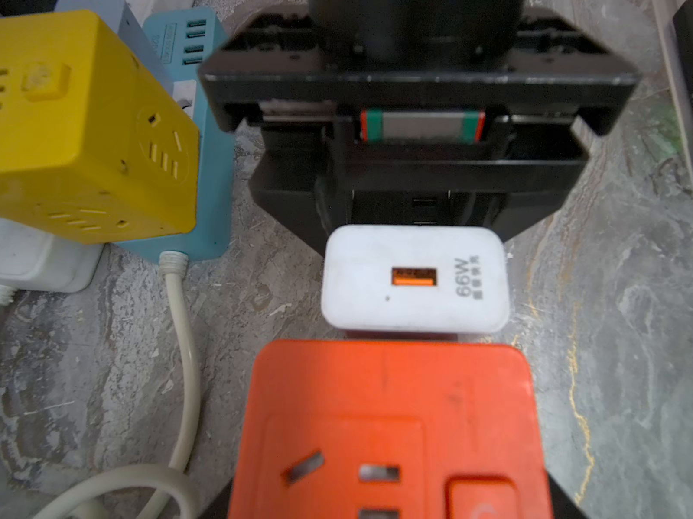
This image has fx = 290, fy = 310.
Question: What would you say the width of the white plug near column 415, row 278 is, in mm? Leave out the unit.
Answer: 26

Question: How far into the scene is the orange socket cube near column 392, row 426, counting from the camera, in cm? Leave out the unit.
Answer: 5.6

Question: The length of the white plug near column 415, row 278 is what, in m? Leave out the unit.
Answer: 0.047

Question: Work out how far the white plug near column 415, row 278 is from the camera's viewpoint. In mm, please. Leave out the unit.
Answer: 75

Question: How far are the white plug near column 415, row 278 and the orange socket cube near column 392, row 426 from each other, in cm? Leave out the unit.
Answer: 3.2

